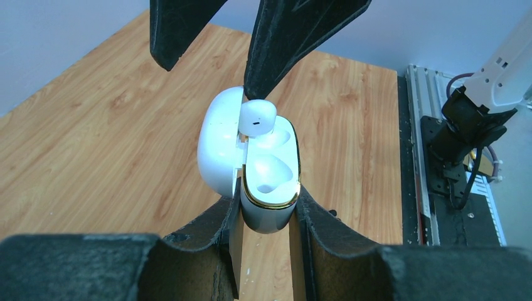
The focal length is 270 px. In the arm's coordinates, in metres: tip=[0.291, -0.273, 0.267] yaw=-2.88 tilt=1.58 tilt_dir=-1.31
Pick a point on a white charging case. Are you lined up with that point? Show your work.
White charging case: pixel (265, 156)
Going straight down, the gripper lands at: (268, 184)
Offset right in the image ≈ -0.004 m
Offset up in the image ≈ -0.014 m (as if seen from straight overhead; perspective puts the point's pixel above the landing spot)
Image right, in the arm's axes = (cos(yaw), sin(yaw)) = (cos(-2.88), sin(-2.88)) = (-0.966, -0.259)
Image up, in the arm's axes = (-sin(yaw), cos(yaw)) = (0.259, -0.966)
Move = offset right × image right + offset up × image up = -0.004 × (-0.966, -0.259) + (-0.014) × (0.259, -0.966) = (0.000, 0.015) m
Goal = tip + move = (0.291, -0.273) + (0.000, 0.015) = (0.291, -0.258) m
Length of the move = √(0.000² + 0.015²) = 0.015 m
Lined up (within 0.02 m)? 0.015 < 0.02, so yes
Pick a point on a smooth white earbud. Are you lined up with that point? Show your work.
Smooth white earbud: pixel (257, 109)
Going straight down, the gripper lands at: (268, 184)
Offset right in the image ≈ -0.007 m
Offset up in the image ≈ 0.000 m
Image right, in the arm's axes = (cos(yaw), sin(yaw)) = (cos(-2.88), sin(-2.88)) = (-0.966, -0.259)
Image up, in the arm's axes = (-sin(yaw), cos(yaw)) = (0.259, -0.966)
Move = offset right × image right + offset up × image up = -0.007 × (-0.966, -0.259) + 0.000 × (0.259, -0.966) = (0.007, 0.002) m
Goal = tip + move = (0.291, -0.273) + (0.007, 0.002) = (0.298, -0.271) m
Length of the move = √(0.007² + 0.002²) = 0.007 m
Lined up (within 0.02 m)? 0.007 < 0.02, so yes
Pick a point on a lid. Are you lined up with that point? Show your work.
Lid: pixel (220, 147)
Going straight down, the gripper lands at: (268, 184)
Offset right in the image ≈ -0.019 m
Offset up in the image ≈ -0.022 m (as if seen from straight overhead; perspective puts the point's pixel above the landing spot)
Image right, in the arm's axes = (cos(yaw), sin(yaw)) = (cos(-2.88), sin(-2.88)) = (-0.966, -0.259)
Image up, in the arm's axes = (-sin(yaw), cos(yaw)) = (0.259, -0.966)
Move = offset right × image right + offset up × image up = -0.019 × (-0.966, -0.259) + (-0.022) × (0.259, -0.966) = (0.013, 0.026) m
Goal = tip + move = (0.291, -0.273) + (0.013, 0.026) = (0.304, -0.247) m
Length of the move = √(0.013² + 0.026²) = 0.029 m
Lined up (within 0.02 m)? 0.029 ≥ 0.02, so no
